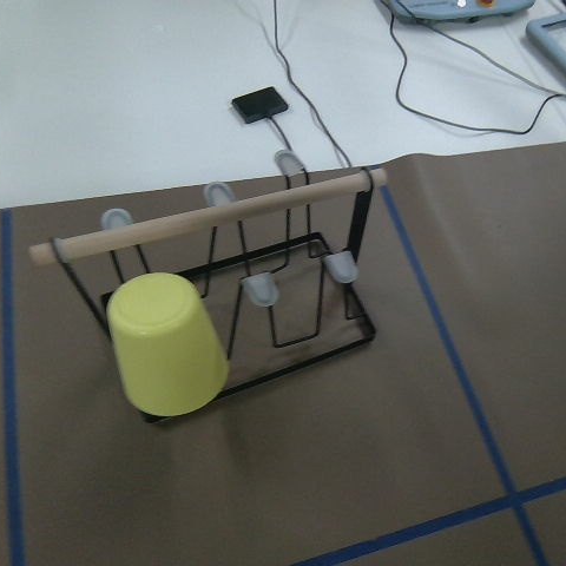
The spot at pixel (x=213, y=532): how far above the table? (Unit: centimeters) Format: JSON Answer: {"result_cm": 0.0}
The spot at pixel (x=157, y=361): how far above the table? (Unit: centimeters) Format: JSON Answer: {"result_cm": 14.4}
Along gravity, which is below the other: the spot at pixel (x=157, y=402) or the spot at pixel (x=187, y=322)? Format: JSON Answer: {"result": "spot at pixel (x=157, y=402)"}
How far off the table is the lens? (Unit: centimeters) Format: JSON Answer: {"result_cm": 49.8}
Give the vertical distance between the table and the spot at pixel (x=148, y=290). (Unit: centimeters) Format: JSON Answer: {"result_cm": 16.1}
